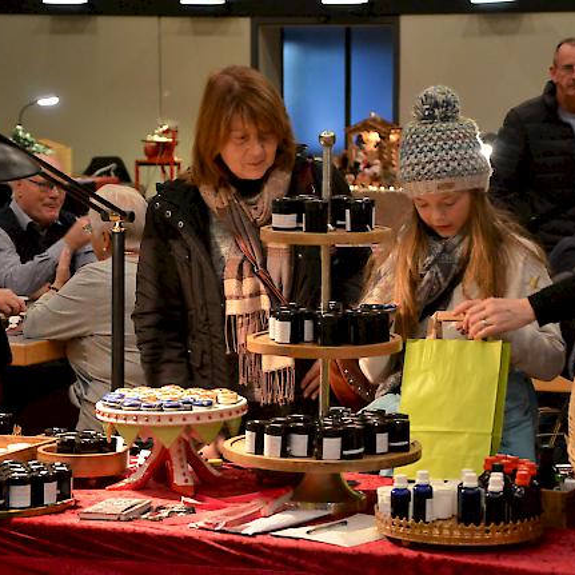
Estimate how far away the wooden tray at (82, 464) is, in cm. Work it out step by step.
Edge pixels: (36, 456), (128, 459)
Physical span ≈ 20.3 cm
Apparent span = sqrt((128 - 36)^2 + (459 - 456)^2) = 92 px
Focal length ≈ 1350 px
Depth = focal length * physical span / apparent span = 1350 * 20.3 / 92 = 297.9 cm
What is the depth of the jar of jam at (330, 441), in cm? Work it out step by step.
Edge pixels: (329, 422), (329, 461)
Physical span ≈ 7.3 cm
Apparent span = 461 - 422 = 39 px
Depth = focal length * physical span / apparent span = 1350 * 7.3 / 39 = 252.7 cm
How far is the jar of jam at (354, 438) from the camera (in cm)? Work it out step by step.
Edge pixels: (353, 421), (353, 459)
Physical span ≈ 7.2 cm
Apparent span = 459 - 421 = 38 px
Depth = focal length * physical span / apparent span = 1350 * 7.2 / 38 = 255.8 cm
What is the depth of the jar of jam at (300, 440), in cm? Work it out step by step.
Edge pixels: (300, 418), (300, 458)
Physical span ≈ 7.6 cm
Apparent span = 458 - 418 = 40 px
Depth = focal length * physical span / apparent span = 1350 * 7.6 / 40 = 256.5 cm
